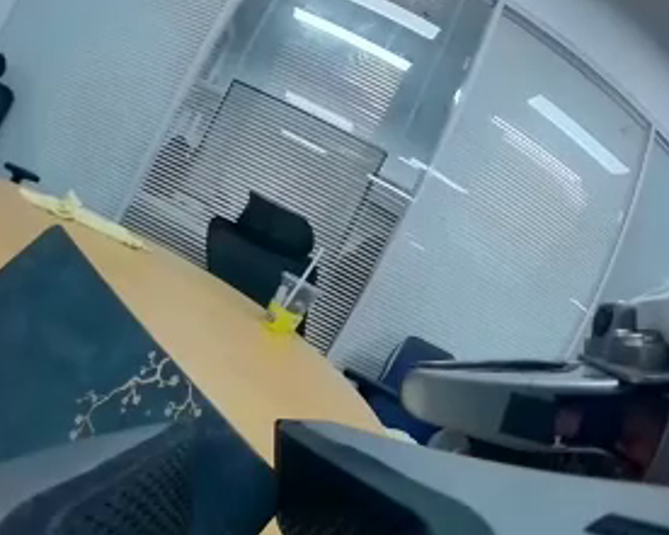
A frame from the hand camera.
Taking the spot at pixel (127, 15) as the reference, the spot at pixel (536, 127) is farther away by 1.3 feet.
The estimated depth of the spot at pixel (483, 291) from the camera is 5.4 feet.
Looking at the spot at pixel (406, 6) and the spot at pixel (146, 56), the camera sits closer to the spot at pixel (146, 56).
